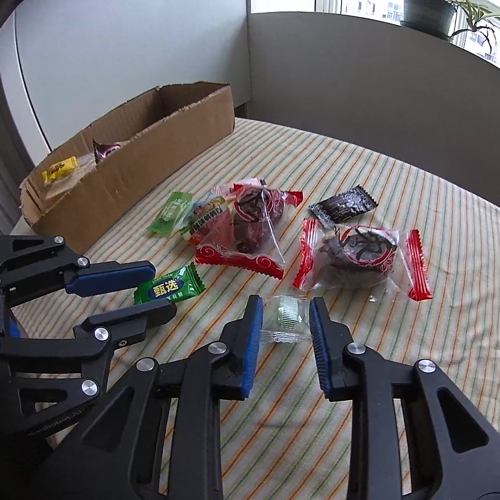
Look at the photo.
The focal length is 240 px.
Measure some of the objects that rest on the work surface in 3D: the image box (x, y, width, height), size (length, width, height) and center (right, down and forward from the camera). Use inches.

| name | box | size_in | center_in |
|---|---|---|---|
| red clear snack package | [293, 219, 140, 82] | [3.3, 1.9, 1.1] | [2.8, 0.2, 5.2] |
| red clear snack package | [195, 184, 108, 95] | [2.6, 2.2, 1.3] | [0.0, -0.7, 6.1] |

